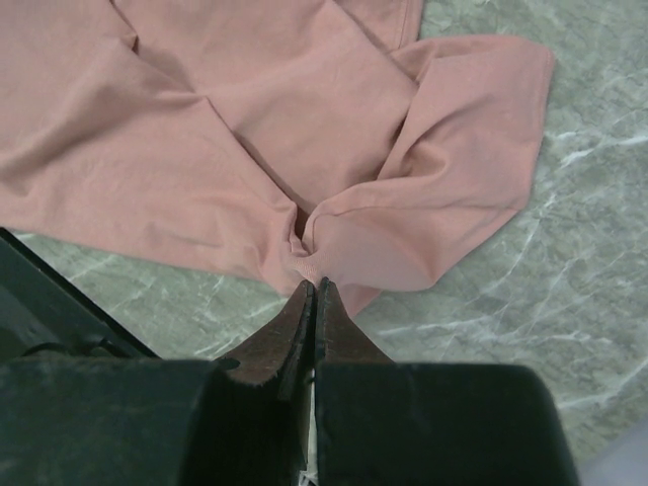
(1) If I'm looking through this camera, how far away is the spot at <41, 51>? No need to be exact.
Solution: Approximately 11 in.
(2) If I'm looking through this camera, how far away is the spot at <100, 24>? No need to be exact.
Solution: Approximately 11 in.
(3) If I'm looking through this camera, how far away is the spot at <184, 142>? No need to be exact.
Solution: Approximately 11 in.
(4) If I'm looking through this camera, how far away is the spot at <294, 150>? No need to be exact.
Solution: Approximately 11 in.
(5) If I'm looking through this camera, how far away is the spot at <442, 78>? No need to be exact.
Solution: Approximately 9 in.
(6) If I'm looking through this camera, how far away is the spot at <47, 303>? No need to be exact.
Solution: Approximately 13 in.
